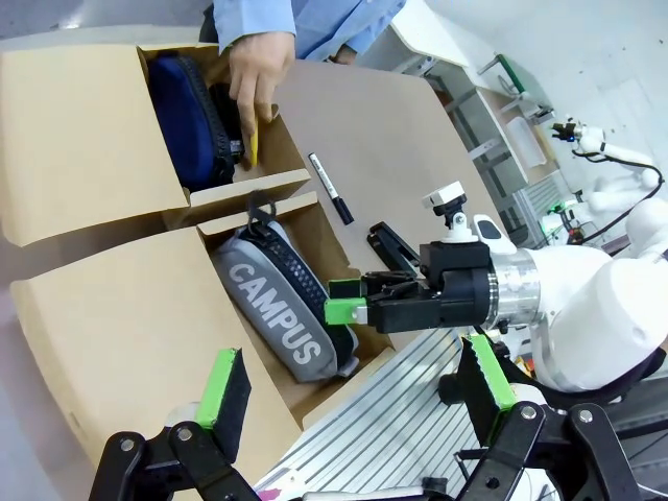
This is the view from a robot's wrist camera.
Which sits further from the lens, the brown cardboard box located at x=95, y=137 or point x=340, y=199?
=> Point x=340, y=199
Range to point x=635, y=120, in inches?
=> 85.2in
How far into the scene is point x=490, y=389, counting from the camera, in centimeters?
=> 10.5cm
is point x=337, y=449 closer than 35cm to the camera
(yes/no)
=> No
